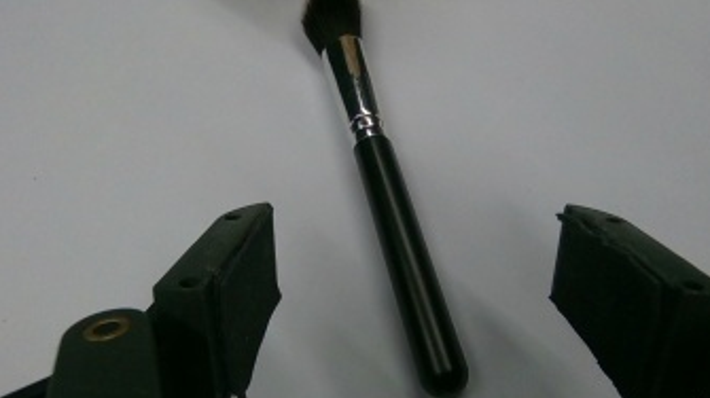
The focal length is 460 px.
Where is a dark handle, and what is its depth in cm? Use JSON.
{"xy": [441, 365], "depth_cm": 10.6}
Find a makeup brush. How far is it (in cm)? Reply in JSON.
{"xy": [331, 17], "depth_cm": 16.0}
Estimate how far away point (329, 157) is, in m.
0.15
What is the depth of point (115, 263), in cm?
13.3
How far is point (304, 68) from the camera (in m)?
0.17
